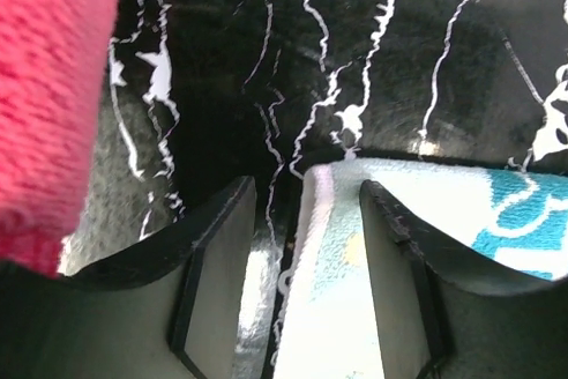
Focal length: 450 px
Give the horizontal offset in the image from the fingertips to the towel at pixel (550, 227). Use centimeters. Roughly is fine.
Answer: For the towel at pixel (550, 227): 10 cm to the right.
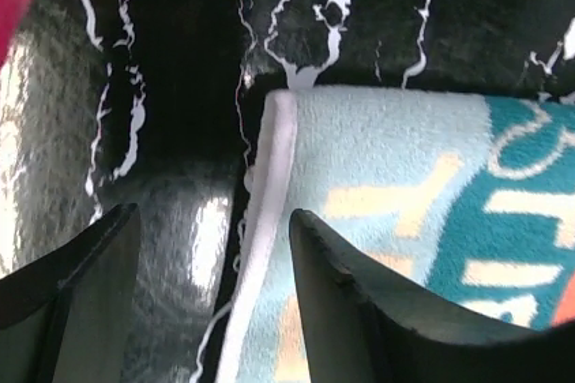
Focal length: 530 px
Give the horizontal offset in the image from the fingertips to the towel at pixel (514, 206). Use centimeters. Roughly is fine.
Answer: For the towel at pixel (514, 206): 10 cm to the right.
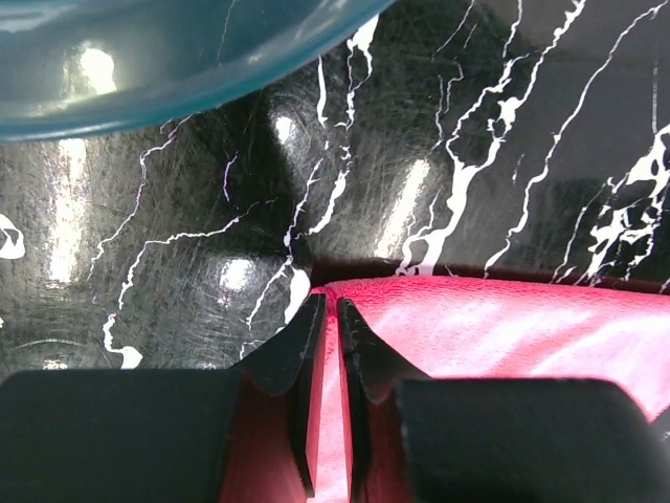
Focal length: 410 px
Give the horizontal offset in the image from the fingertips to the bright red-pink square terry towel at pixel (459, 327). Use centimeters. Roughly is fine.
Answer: For the bright red-pink square terry towel at pixel (459, 327): 6 cm to the right.
